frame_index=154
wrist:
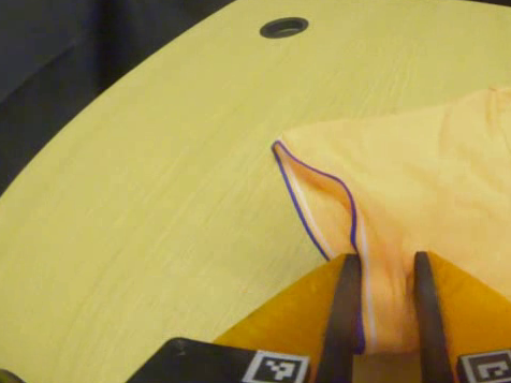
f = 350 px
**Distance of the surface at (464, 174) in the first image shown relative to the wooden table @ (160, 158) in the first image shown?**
approximately 205 mm

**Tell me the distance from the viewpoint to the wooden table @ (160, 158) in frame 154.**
approximately 250 mm

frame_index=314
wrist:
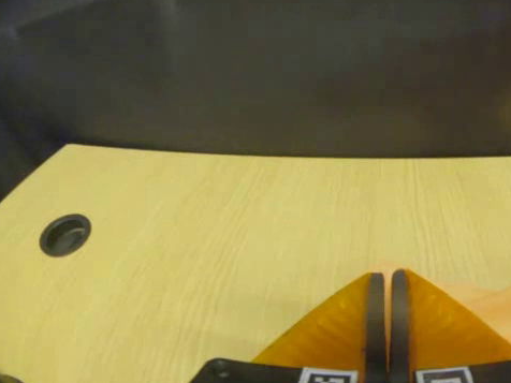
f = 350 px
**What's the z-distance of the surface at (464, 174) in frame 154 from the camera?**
approximately 162 mm

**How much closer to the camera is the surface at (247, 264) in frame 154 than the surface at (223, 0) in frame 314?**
85 mm

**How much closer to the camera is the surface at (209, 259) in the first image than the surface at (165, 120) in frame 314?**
177 mm

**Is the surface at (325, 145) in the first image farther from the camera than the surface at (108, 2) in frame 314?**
no

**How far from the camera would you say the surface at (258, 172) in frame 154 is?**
approximately 213 mm

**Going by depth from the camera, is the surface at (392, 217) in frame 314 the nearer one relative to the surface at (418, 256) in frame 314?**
no

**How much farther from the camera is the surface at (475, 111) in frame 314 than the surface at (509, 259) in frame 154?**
110 mm

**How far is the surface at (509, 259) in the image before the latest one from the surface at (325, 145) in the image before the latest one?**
approximately 129 mm

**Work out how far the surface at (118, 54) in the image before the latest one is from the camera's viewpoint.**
approximately 795 mm

